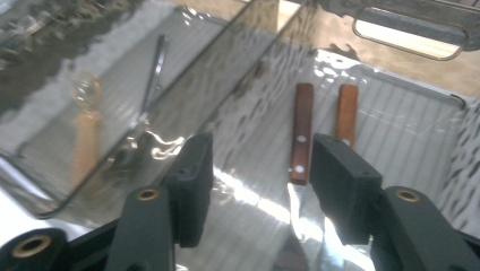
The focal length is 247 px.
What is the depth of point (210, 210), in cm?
19.0
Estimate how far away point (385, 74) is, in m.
0.243
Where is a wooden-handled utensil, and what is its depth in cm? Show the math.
Pixel: (85, 145)
Endpoints: (77, 130), (98, 131)
Span in the image = √((98 - 77)² + (131 - 130)²) = 21 px
Real span ≈ 2.0 cm
Depth = focal length × real span / span in the image = 247 × 2.0 / 21 = 23.5 cm
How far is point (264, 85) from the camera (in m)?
0.193
